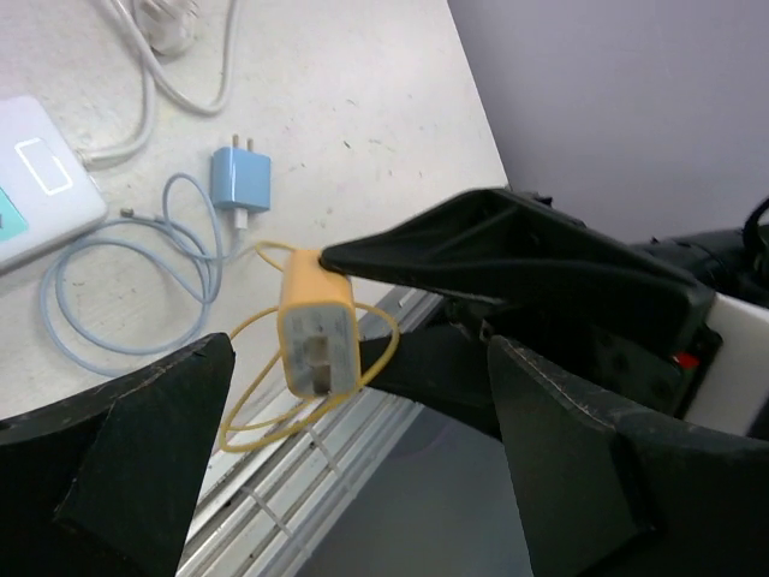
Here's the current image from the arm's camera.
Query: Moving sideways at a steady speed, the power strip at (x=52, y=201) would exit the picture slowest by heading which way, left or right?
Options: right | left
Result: right
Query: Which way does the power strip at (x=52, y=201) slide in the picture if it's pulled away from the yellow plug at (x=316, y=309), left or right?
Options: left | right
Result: left
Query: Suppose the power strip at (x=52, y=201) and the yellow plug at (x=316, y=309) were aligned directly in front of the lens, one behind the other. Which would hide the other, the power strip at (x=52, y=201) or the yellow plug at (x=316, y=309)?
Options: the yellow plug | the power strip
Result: the yellow plug
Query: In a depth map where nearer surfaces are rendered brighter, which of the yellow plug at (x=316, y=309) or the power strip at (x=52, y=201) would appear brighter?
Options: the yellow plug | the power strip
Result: the yellow plug
